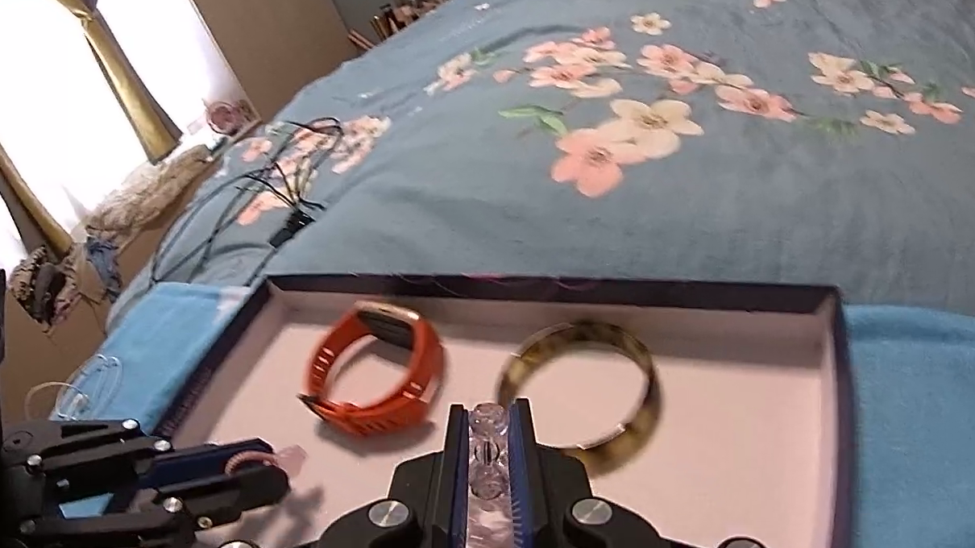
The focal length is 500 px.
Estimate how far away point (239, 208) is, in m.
0.772
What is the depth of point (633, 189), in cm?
36.2
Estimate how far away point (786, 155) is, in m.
0.337
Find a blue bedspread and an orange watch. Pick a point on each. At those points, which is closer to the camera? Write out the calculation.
Blue bedspread: at (730, 87), depth ≈ 45.6 cm
Orange watch: at (399, 326), depth ≈ 22.1 cm
Compare the depths: 22.1 < 45.6
Closer: orange watch
